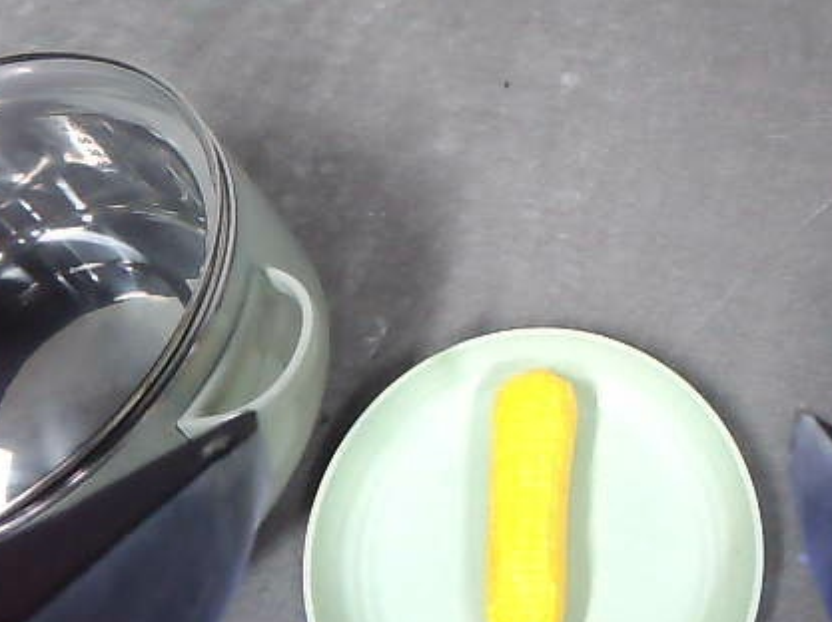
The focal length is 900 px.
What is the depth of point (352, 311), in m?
0.493
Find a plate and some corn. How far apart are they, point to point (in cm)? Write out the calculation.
Plate: pixel (665, 517), depth ≈ 40.7 cm
Corn: pixel (533, 441), depth ≈ 39.7 cm
Gap in the image plane ≈ 7.0 cm
Depth gap = 40.7 - 39.7 = 1.0 cm
Total distance = sqrt(gap in the image plane^2 + depth gap^2) = sqrt(7.0^2 + 1.0^2) = 7.1 cm
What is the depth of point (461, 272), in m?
0.497
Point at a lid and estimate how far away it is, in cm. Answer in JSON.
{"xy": [36, 308], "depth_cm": 48.1}
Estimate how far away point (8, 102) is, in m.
0.420
